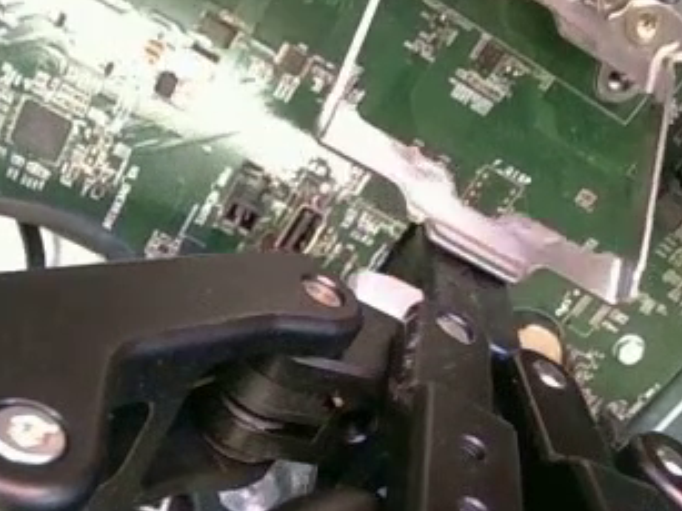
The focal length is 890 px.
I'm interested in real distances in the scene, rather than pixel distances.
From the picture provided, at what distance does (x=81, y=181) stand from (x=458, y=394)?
0.406 feet

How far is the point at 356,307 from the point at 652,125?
0.106 m

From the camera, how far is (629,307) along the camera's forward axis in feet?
0.698

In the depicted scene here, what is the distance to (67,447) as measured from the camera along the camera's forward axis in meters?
0.071

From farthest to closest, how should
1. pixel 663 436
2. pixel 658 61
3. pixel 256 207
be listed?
pixel 256 207 → pixel 658 61 → pixel 663 436

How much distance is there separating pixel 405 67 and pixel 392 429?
10.8 centimetres

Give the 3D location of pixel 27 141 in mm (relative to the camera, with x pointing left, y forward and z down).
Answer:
(68, 197, -25)

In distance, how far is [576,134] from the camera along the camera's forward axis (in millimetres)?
192

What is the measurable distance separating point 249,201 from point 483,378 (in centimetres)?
10.0

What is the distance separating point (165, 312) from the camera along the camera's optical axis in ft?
0.312

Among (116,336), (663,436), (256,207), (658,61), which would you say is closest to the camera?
(116,336)

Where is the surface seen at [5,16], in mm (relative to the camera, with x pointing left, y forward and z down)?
(68, 185, -48)

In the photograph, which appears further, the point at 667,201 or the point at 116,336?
the point at 667,201

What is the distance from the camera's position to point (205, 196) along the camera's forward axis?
202 millimetres

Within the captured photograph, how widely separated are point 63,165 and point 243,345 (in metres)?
0.115

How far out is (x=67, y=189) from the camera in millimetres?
202

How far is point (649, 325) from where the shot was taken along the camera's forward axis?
21.4 cm

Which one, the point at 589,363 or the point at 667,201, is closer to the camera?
the point at 667,201

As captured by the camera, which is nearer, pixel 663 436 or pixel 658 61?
pixel 663 436

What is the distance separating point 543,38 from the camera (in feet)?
0.601

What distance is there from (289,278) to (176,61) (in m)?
0.090

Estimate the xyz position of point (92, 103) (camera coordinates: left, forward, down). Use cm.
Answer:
(5.3, 19.3, -3.2)

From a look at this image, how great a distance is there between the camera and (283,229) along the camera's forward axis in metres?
0.204
